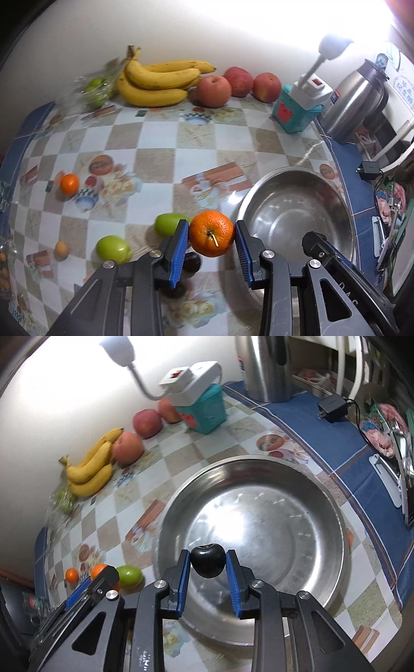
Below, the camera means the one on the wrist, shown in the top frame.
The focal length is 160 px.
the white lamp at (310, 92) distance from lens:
7.6 inches
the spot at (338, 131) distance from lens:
12.3 inches
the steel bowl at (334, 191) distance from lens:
8.5 inches
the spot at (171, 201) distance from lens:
8.3 inches
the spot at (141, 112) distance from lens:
10.8 inches
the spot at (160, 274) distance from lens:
2.6 inches
